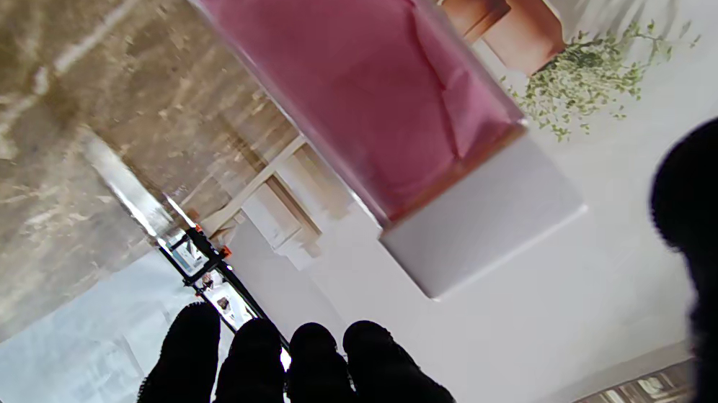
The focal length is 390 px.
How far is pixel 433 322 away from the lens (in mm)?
742

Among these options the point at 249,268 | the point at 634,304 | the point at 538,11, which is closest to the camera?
the point at 538,11

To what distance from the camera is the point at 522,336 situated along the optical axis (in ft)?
2.316

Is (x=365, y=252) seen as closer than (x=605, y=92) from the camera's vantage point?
No

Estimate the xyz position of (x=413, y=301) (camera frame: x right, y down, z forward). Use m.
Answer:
(0.100, 0.186, 0.739)

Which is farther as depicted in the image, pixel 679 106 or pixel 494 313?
pixel 494 313

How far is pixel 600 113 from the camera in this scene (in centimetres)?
57.2

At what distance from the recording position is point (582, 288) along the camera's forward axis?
25.83 inches

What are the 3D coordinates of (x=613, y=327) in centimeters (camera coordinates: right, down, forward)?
(41.8, 20.8, 66.4)

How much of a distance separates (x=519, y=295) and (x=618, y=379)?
0.736 feet

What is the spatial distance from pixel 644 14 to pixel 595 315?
1.484 ft

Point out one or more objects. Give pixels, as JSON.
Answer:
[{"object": "white square cap", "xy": [485, 216]}]

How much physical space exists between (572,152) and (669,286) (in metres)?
0.263

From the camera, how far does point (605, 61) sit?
0.550m

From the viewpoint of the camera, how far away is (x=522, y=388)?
2.416ft

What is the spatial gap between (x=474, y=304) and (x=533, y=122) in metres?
0.325

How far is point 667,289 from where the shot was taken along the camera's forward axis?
62.8 cm

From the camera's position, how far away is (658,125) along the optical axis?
56.3cm
